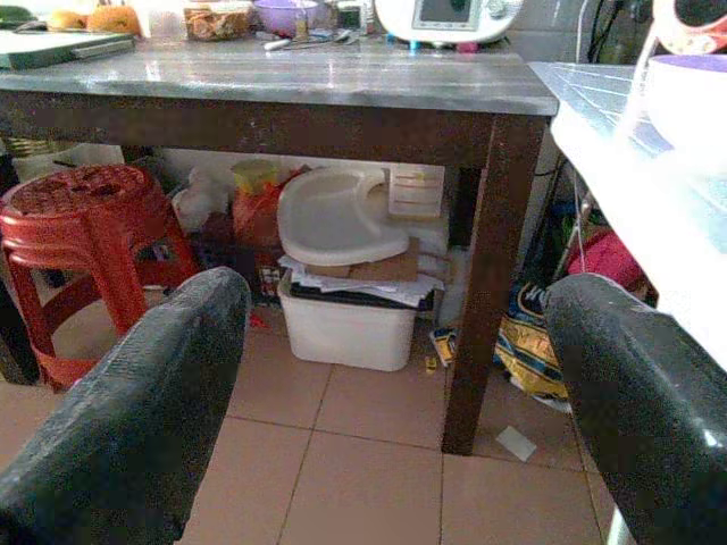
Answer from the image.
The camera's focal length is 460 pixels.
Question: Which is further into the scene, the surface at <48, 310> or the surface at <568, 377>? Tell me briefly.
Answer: The surface at <48, 310> sits farther back.

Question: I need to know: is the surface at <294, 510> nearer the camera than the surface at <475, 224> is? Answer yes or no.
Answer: no

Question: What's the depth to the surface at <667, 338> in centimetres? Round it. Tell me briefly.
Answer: I'd say 7 cm.

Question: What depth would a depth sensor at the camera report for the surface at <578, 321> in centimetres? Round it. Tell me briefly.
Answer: Approximately 9 cm.

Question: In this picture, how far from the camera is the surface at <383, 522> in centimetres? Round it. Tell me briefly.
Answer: Maybe 82 cm.

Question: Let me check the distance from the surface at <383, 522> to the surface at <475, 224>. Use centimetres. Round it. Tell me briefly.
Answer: approx 56 cm

